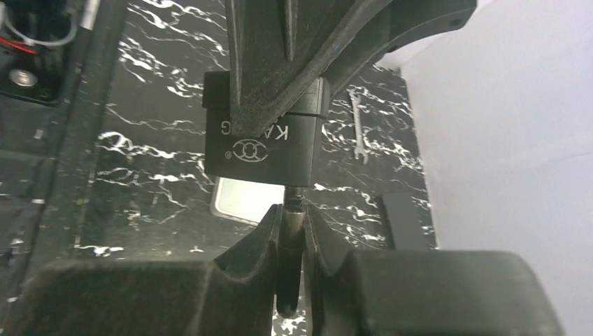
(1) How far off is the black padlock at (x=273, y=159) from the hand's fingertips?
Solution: 1.2 in
